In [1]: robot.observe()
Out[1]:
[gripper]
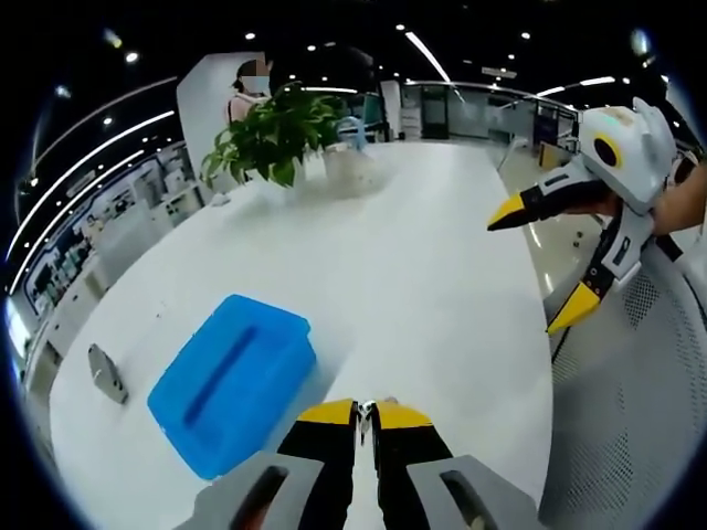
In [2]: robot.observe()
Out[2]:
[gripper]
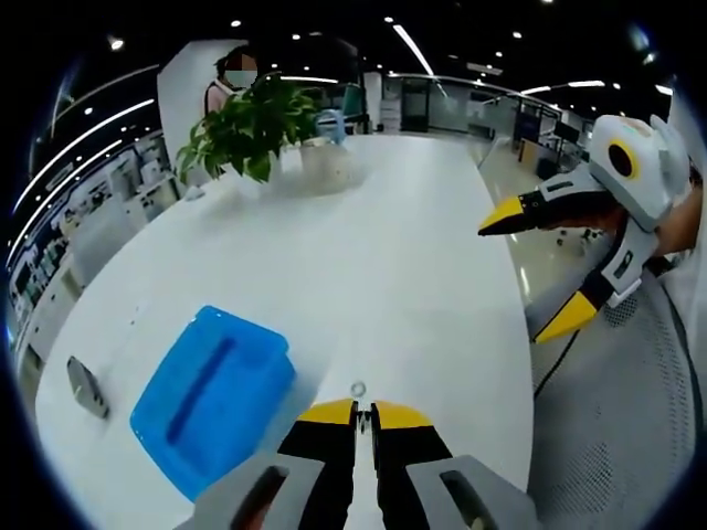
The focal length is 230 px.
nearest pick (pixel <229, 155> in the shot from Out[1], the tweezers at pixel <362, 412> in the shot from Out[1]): tweezers at pixel <362, 412> in the shot from Out[1]
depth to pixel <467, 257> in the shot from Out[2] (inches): 13.3
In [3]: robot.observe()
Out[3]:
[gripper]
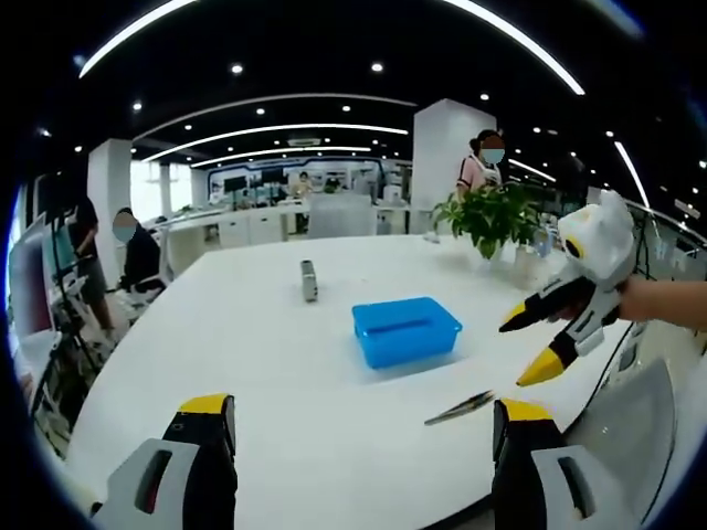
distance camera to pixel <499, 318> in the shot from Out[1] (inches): 9.4
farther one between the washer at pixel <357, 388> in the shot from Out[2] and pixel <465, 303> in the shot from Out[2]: pixel <465, 303> in the shot from Out[2]
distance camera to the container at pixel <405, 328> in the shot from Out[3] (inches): 18.0
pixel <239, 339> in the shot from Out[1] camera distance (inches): 9.7
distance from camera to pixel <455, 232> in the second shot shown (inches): 15.3
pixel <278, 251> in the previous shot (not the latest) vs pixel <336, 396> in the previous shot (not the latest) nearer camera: pixel <336, 396> in the previous shot (not the latest)
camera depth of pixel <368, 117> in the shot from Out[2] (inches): 58.9
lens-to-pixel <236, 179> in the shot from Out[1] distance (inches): 20.4
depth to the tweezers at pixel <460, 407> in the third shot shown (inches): 10.9
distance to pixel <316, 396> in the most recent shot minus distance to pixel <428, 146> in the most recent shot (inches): -114.3
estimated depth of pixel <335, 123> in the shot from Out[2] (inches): 20.5
